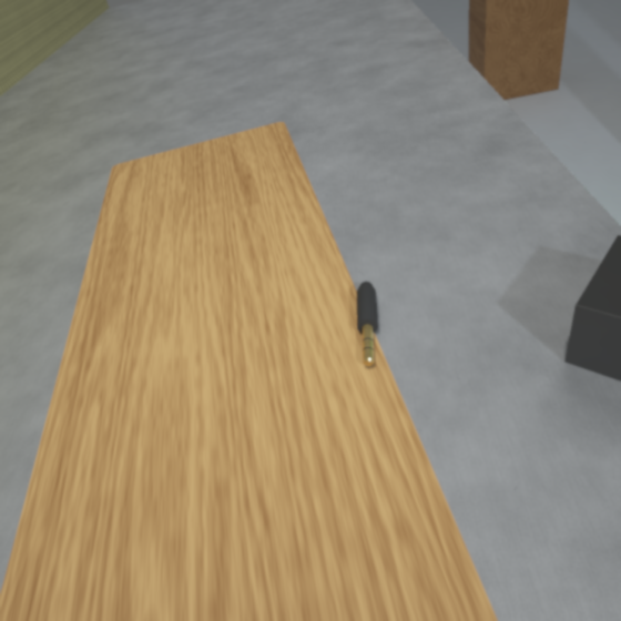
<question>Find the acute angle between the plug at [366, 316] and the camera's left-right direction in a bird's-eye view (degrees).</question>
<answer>86</answer>
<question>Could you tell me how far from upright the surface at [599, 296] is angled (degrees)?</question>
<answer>90</answer>
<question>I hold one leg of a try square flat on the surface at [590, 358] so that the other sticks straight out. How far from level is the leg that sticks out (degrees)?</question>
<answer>0</answer>
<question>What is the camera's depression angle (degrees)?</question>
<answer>40</answer>
